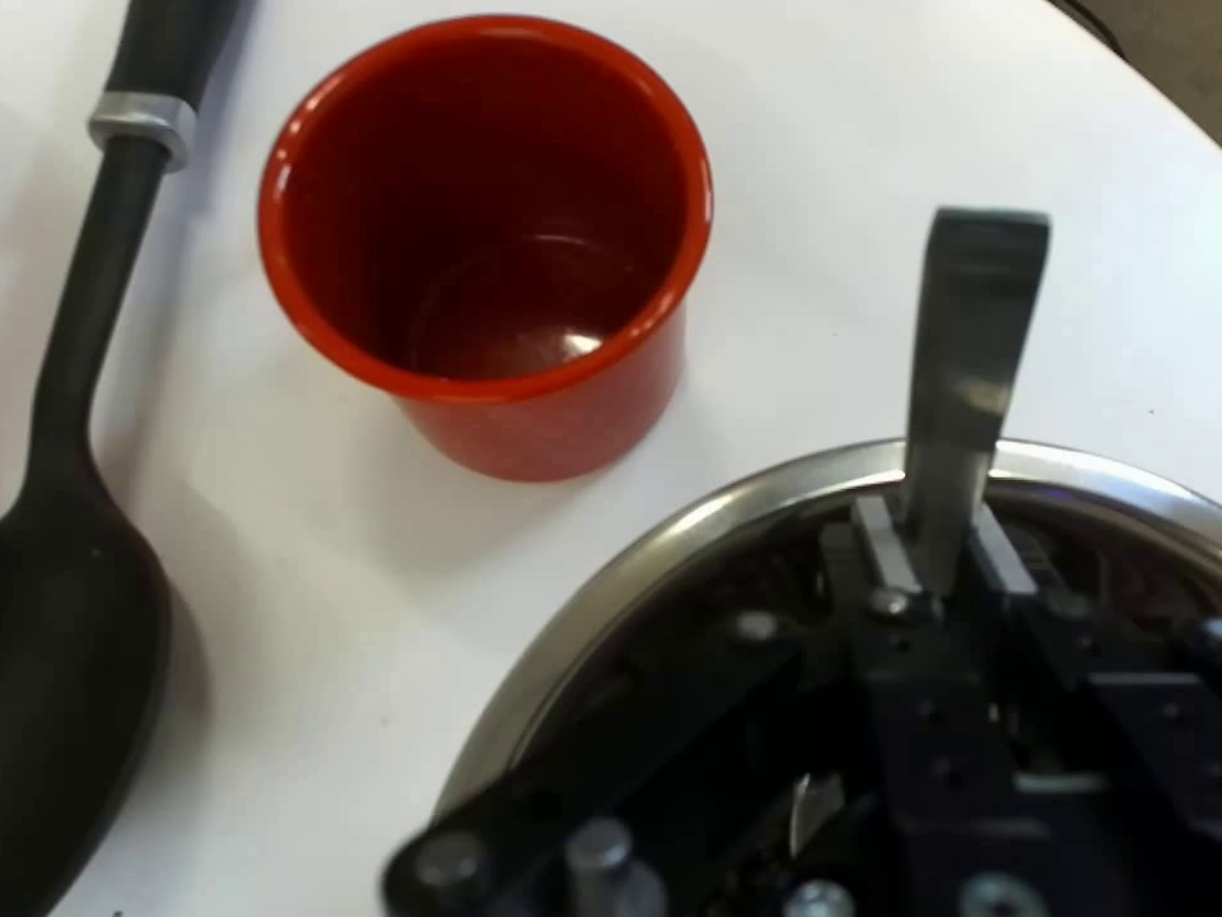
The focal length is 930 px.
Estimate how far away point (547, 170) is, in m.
0.244
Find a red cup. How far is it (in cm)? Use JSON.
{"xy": [488, 182], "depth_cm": 24.5}
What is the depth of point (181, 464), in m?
0.257
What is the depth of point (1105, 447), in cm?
26.7
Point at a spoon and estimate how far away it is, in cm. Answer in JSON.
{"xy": [47, 587], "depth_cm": 22.4}
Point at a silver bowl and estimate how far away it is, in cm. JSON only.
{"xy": [1066, 482], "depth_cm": 19.2}
